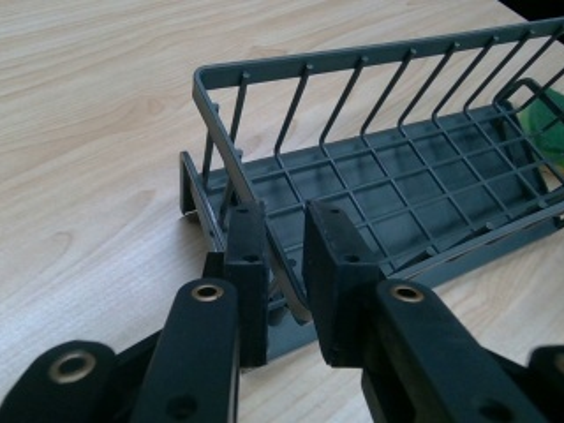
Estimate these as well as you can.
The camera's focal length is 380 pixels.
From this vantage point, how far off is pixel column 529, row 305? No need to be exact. approx. 247 millimeters
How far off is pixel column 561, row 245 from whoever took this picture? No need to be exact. approx. 279 millimeters
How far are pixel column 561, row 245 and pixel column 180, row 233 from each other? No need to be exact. approx. 257 millimeters
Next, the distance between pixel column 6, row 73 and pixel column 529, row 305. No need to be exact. approx. 366 millimeters
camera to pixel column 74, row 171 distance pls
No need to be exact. approx. 213 millimeters
